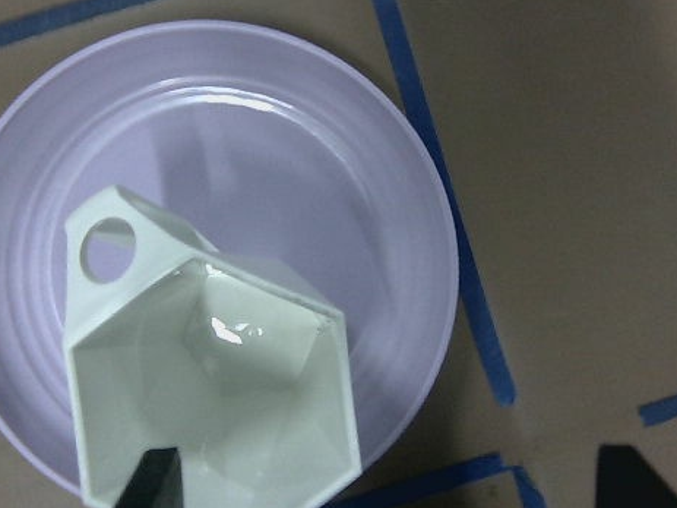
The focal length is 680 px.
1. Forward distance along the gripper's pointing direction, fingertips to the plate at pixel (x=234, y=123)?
0.133 metres
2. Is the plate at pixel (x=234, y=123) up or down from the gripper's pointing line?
up
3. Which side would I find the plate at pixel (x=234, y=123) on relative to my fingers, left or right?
left
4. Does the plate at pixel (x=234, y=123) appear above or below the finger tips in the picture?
above
